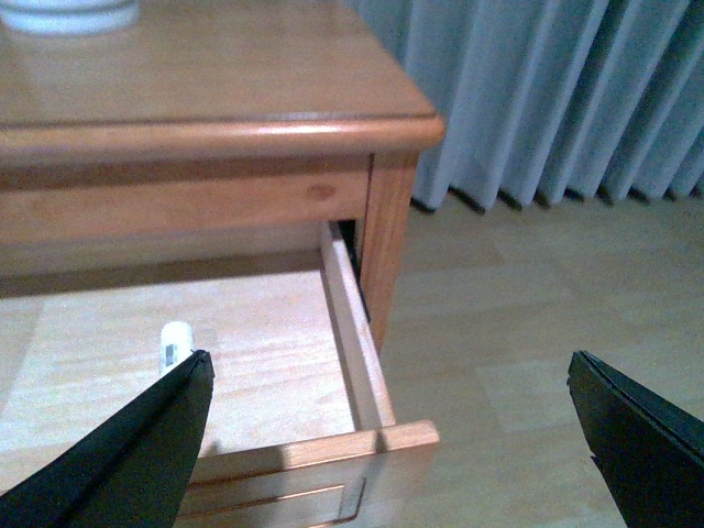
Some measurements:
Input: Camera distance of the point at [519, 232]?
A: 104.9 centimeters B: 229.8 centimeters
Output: A
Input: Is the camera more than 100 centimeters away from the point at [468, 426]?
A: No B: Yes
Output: A
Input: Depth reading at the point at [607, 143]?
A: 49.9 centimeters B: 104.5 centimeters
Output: B
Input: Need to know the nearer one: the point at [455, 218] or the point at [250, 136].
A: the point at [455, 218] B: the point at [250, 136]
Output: B
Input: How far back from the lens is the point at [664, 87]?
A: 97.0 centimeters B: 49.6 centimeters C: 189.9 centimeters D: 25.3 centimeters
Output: A
